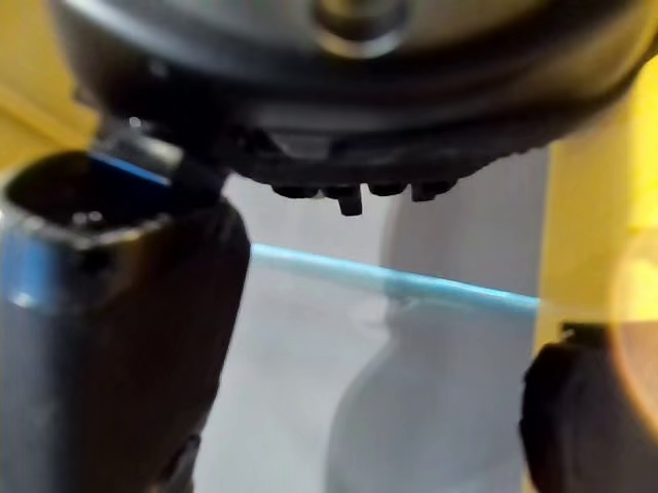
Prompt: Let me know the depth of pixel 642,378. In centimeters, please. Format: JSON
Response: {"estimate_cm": 11.2}

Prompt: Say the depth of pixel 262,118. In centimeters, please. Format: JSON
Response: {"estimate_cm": 4.9}

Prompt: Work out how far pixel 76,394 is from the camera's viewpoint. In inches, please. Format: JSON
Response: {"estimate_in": 1.9}

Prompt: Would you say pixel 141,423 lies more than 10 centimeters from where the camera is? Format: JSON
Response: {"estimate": false}

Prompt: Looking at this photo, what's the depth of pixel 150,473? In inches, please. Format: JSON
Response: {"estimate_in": 2.6}

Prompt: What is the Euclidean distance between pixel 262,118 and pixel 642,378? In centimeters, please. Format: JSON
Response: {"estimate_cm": 15.4}

